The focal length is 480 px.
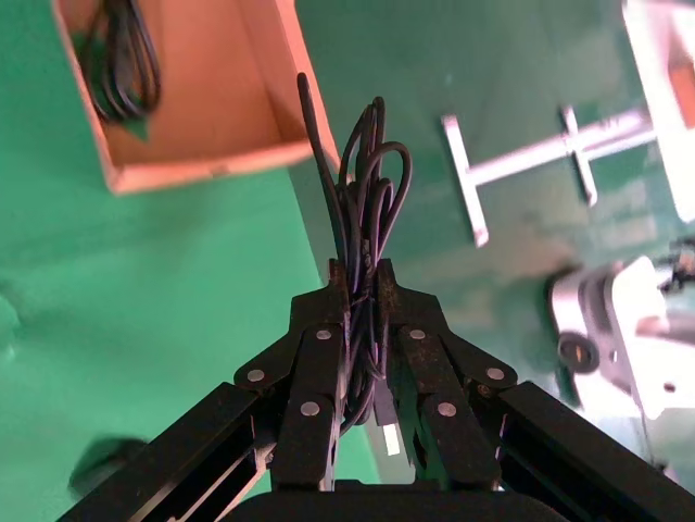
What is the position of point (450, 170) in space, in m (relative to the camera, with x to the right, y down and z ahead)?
(0.337, -0.299, 1.580)

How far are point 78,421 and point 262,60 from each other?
363 mm

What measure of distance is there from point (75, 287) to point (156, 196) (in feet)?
0.32

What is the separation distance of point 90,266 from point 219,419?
12.66 inches

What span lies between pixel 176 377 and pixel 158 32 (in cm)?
30.4

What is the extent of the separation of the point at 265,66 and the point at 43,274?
0.28 metres

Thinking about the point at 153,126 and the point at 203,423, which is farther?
the point at 153,126

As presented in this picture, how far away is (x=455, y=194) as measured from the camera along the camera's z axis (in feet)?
5.19

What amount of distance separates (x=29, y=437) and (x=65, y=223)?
0.15 m

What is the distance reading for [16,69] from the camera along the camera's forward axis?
1.137 feet

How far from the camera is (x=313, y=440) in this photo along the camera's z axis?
81 mm

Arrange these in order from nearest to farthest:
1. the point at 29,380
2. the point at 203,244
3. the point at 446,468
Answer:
1. the point at 446,468
2. the point at 29,380
3. the point at 203,244

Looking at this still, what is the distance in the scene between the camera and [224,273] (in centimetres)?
42.0

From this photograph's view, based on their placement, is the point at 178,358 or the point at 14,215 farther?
the point at 178,358

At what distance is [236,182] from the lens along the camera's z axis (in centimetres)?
44.1

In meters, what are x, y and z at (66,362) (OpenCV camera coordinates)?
(-0.206, 0.075, 0.337)

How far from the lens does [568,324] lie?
68.69 inches

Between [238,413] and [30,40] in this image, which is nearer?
[238,413]

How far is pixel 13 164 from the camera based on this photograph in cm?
33.6

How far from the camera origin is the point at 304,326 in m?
0.12

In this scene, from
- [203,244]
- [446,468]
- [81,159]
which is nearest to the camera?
[446,468]

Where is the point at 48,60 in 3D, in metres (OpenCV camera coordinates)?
(-0.234, -0.157, 0.360)

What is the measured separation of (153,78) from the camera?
0.39 metres
